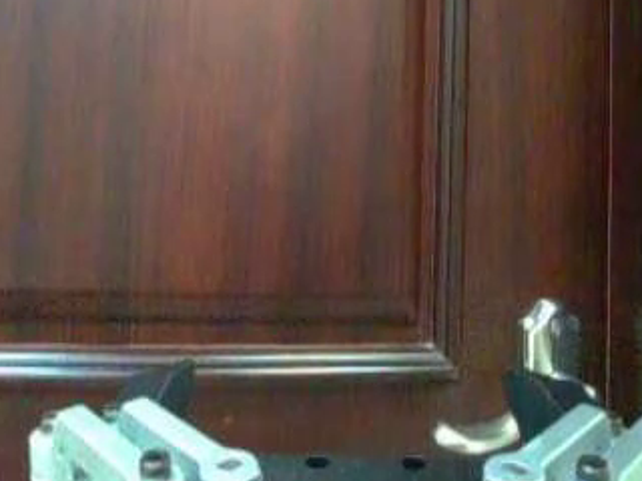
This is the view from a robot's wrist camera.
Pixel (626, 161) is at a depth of forty-six centimetres.
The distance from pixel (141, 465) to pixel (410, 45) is thirty-six centimetres.
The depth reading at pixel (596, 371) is forty-eight centimetres.
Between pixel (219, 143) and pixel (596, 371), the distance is twenty-nine centimetres.
